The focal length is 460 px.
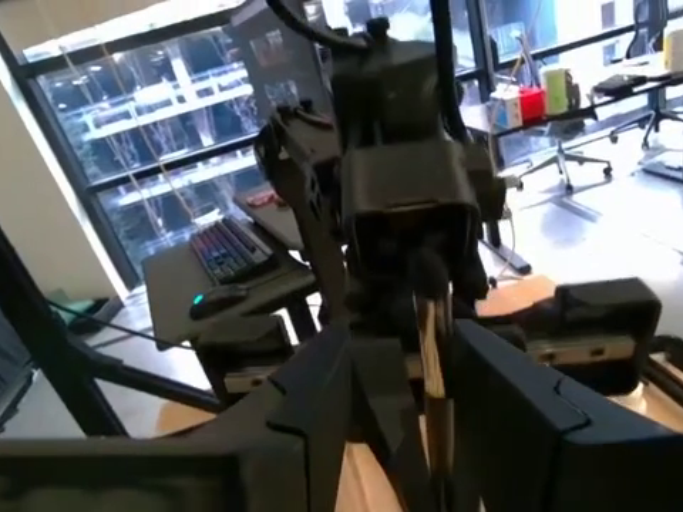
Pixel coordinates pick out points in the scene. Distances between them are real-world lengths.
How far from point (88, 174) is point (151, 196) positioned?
0.445m

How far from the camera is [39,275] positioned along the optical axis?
3318 millimetres

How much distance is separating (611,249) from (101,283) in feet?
11.159

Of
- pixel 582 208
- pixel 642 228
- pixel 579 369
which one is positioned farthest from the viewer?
pixel 582 208

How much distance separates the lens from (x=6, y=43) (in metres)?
3.005

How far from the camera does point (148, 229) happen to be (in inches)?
142.05

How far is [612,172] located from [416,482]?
3.737 metres

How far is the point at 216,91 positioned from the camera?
3.380m

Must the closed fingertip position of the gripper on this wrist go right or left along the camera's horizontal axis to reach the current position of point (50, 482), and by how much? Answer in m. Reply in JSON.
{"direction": "left", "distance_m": 0.038}

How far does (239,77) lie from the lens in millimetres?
3372

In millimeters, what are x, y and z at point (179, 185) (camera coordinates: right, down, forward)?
(-1224, -537, 3555)

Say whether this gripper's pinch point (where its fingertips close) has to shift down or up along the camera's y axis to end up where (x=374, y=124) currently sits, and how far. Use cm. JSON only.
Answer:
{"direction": "up", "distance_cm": 8.1}

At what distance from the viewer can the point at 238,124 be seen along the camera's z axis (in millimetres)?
3486

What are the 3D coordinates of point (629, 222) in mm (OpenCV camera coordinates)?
(1701, -197, 2623)

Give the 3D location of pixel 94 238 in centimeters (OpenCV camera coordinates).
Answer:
(-179.8, -13.0, 342.6)

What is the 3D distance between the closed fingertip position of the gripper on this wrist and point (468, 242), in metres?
0.082

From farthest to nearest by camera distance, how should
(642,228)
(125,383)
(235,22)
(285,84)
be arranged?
(642,228)
(235,22)
(285,84)
(125,383)

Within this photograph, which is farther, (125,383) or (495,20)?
(495,20)

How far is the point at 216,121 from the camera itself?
11.316ft

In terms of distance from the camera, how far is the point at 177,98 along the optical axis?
3349mm

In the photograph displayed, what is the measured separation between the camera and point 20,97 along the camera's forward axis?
305.9 centimetres

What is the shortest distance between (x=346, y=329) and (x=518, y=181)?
3.634 m

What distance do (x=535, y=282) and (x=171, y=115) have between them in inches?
124.71

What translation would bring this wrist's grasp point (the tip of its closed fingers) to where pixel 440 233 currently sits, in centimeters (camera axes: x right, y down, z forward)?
(2.2, -2.7, 6.6)

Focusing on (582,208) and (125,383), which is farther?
(582,208)

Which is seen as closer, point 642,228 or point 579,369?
point 579,369
